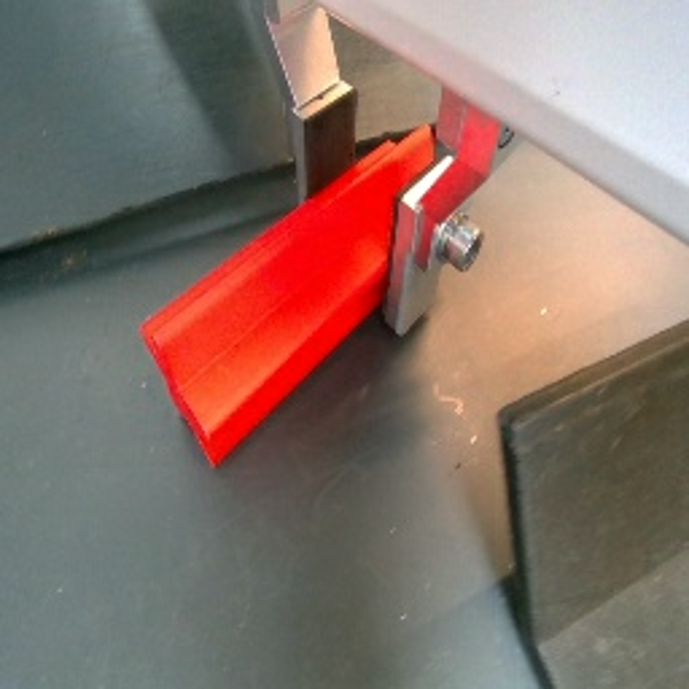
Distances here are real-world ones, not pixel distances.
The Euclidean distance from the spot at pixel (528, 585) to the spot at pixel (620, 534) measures 2.5 centimetres.
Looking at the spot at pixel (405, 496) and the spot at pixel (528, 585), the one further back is the spot at pixel (405, 496).
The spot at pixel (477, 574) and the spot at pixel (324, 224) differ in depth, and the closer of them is the spot at pixel (477, 574).
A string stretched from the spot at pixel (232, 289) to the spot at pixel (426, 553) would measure 7.4 centimetres.
